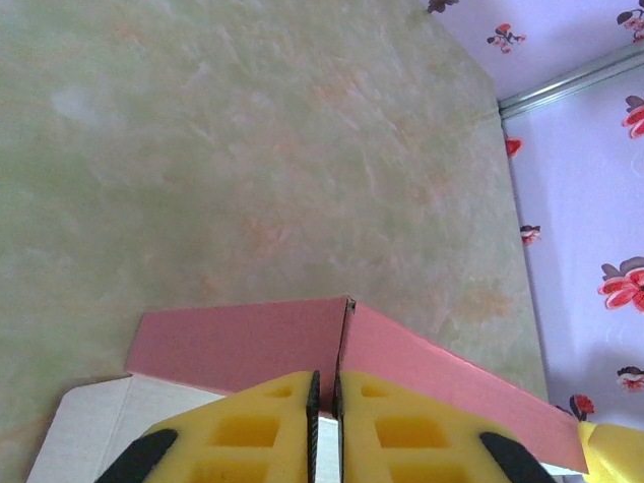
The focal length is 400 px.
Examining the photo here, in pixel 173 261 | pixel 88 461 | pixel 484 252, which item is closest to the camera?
pixel 88 461

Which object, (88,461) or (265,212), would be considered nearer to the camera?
(88,461)

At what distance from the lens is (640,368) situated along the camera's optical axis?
594mm

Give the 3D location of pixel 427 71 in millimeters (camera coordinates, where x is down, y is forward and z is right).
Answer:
(-211, 494, 131)

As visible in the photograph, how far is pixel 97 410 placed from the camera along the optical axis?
16.7 cm

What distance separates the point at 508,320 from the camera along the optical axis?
526 mm

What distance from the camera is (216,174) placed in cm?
23.6

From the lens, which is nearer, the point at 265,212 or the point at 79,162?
the point at 79,162

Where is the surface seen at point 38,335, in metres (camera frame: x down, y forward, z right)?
(0.037, 0.158, -0.113)

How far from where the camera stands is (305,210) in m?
0.284

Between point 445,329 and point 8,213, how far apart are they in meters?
0.359

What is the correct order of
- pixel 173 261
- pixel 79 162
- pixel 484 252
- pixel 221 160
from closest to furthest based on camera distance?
pixel 79 162 < pixel 173 261 < pixel 221 160 < pixel 484 252

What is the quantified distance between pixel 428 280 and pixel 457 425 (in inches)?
13.27

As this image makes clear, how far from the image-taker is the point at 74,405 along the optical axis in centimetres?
16.2

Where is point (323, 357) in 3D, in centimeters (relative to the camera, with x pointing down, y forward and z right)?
(2.8, 9.7, 0.0)

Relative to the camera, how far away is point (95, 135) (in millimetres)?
189

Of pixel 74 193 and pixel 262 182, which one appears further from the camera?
pixel 262 182

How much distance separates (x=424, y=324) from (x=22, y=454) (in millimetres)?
304

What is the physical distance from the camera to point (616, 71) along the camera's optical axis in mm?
650

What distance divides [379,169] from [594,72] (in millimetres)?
550

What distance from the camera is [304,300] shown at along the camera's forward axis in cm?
11.1

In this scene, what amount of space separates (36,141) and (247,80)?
0.138 meters

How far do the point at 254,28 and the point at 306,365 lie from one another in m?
0.262
